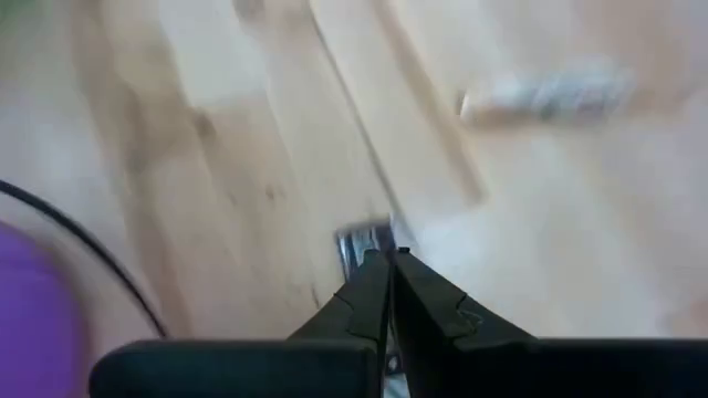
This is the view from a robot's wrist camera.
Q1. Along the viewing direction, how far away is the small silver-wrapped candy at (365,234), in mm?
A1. Approximately 176 mm.

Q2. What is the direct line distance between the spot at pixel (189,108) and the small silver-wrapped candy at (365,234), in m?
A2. My estimate is 0.121 m.

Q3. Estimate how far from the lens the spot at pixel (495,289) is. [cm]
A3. The spot at pixel (495,289) sits about 16.7 cm away.

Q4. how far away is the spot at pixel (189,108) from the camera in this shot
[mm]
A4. The camera is 199 mm from the spot at pixel (189,108).

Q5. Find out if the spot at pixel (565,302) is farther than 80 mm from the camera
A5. Yes

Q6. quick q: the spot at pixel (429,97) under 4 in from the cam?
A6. No

